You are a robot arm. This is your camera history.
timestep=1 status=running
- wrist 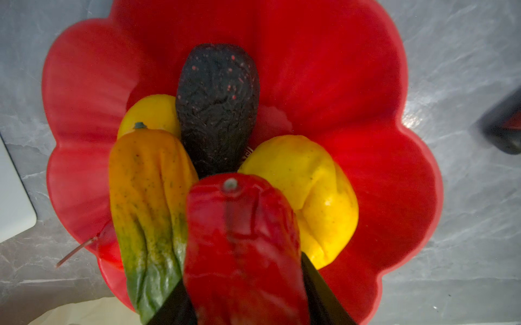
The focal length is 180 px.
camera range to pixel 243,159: 133 millimeters.
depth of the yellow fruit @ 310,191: 85 millimeters.
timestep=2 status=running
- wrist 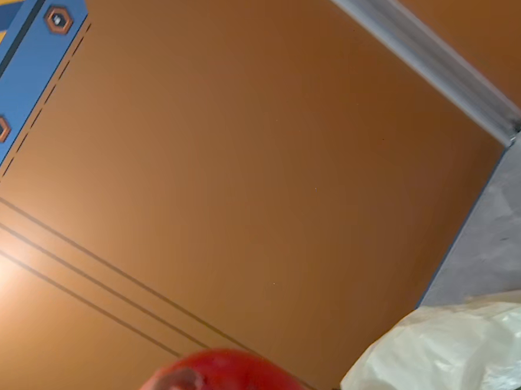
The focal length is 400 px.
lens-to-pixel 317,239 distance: 768 millimeters.
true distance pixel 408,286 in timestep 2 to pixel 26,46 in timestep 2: 801 millimeters.
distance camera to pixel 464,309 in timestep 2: 421 millimeters.
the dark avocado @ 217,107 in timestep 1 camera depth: 98 millimeters.
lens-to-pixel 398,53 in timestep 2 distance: 816 millimeters.
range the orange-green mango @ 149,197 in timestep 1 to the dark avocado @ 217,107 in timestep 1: 54 millimeters.
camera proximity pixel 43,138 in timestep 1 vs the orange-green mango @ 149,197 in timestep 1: The orange-green mango @ 149,197 in timestep 1.
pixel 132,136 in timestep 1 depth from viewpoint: 87 millimeters.
